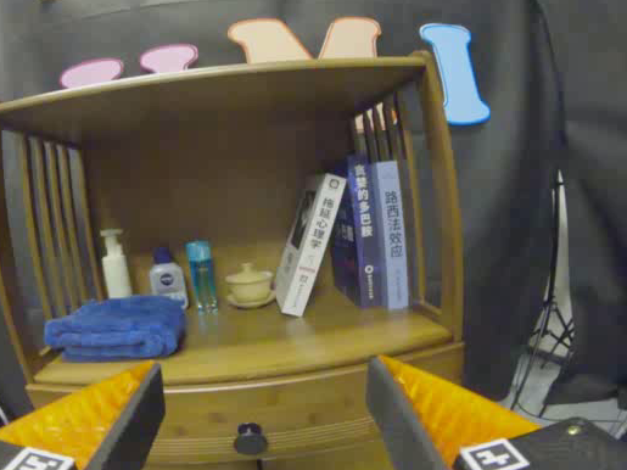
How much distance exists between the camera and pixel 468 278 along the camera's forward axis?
952 mm

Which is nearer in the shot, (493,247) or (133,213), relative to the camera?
(133,213)

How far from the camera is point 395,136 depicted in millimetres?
576

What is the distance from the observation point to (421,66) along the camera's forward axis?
445 mm

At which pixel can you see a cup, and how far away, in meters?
(248, 285), 0.664 meters

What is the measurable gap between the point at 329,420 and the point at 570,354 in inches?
43.15

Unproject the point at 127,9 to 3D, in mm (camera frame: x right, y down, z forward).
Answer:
(-426, -615, 724)

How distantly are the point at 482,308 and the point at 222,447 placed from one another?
81.0 cm

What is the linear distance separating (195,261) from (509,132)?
83.8cm

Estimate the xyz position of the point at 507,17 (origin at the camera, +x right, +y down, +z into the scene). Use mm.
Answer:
(605, -717, 915)

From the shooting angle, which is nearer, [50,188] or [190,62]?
[50,188]

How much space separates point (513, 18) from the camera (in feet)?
2.993

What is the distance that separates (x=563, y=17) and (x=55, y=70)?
4.673ft

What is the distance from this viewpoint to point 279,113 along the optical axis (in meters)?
0.647

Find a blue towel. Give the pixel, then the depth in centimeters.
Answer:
(116, 329), 45.3 centimeters

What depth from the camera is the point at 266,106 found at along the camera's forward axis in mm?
583

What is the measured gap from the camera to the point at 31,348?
0.389m

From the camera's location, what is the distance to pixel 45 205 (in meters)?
0.497

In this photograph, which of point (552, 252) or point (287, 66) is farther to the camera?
point (552, 252)
